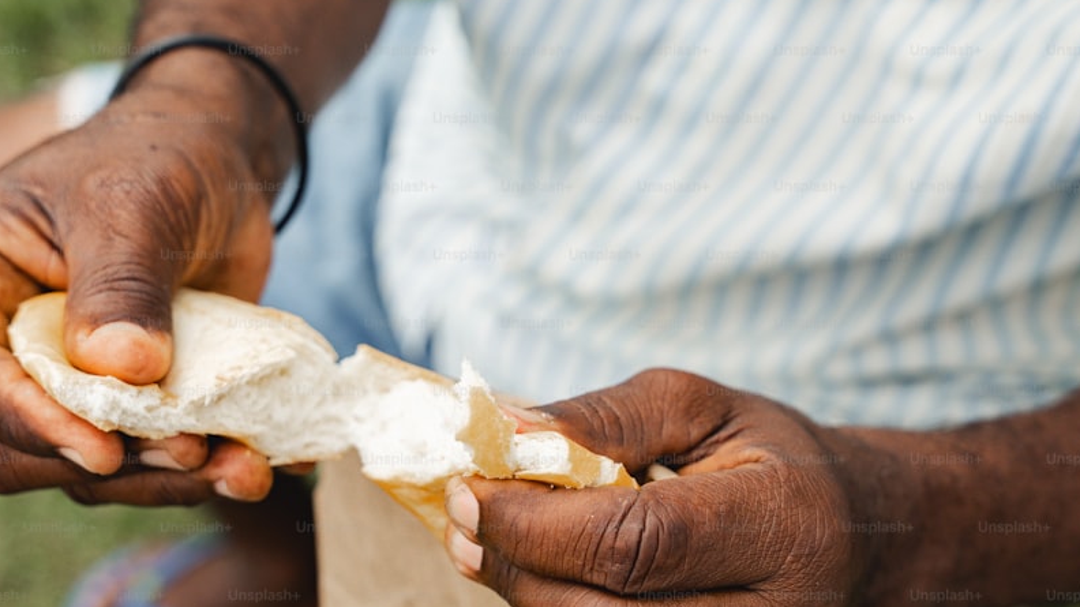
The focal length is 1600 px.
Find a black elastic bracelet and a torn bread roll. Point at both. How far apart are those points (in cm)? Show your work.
Black elastic bracelet: pixel (266, 72), depth: about 47.4 cm
Torn bread roll: pixel (307, 404), depth: about 41.2 cm
Difference across the image: about 10.1 cm
Depth difference = 47.4 - 41.2 = 6.2 cm
Total distance = sqrt(difference across the image^2 + depth difference^2) = sqrt(10.1^2 + 6.2^2) = 11.9 cm
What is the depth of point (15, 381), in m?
0.396
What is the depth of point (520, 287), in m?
0.509
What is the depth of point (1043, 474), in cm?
45.3
